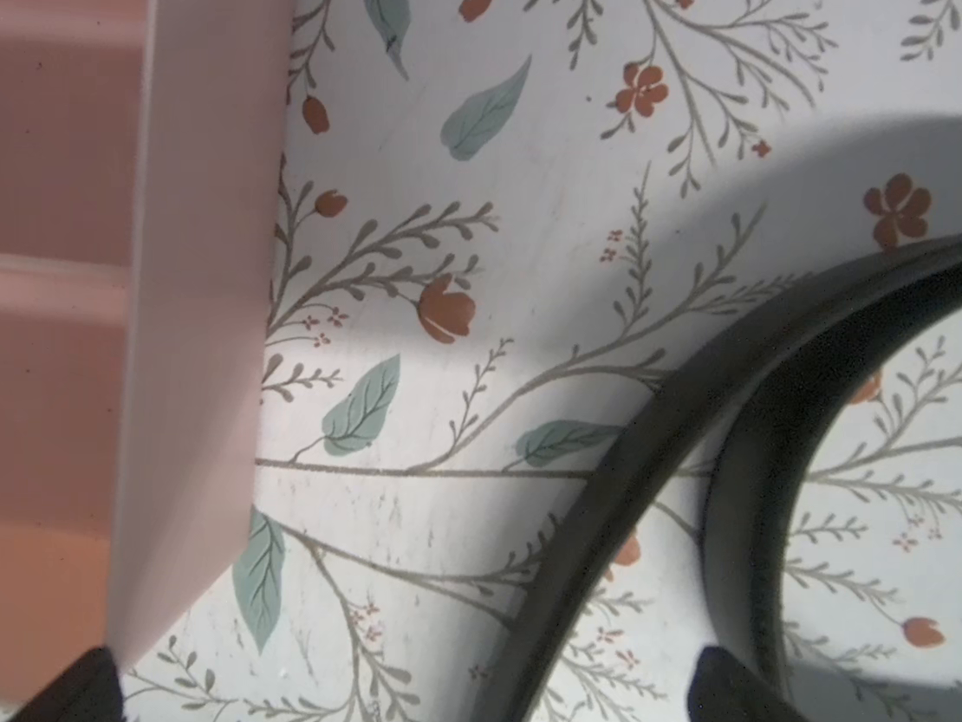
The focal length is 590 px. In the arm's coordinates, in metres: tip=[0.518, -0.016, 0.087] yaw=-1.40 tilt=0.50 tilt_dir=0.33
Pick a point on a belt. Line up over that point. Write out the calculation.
Belt: at (792, 359)
Spot straight below the gripper: (424, 548)
Error right in the image ≈ 0.084 m
Error up in the image ≈ 0.048 m
Image right, in the arm's axes = (cos(yaw), sin(yaw)) = (cos(-1.40), sin(-1.40)) = (0.170, -0.985)
Image up, in the arm's axes = (-sin(yaw), cos(yaw)) = (0.985, 0.170)
Move = error right · image right + error up · image up = 0.084 · (0.170, -0.985) + 0.048 · (0.985, 0.170) = (0.062, -0.075) m
New position = tip + move = (0.518, -0.016) + (0.062, -0.075) = (0.580, -0.091) m
Distance to move = √(0.062² + (-0.075)²) = 0.097 m
Lined up before moving (within 0.02 m)? 0.097 ≥ 0.02, so no
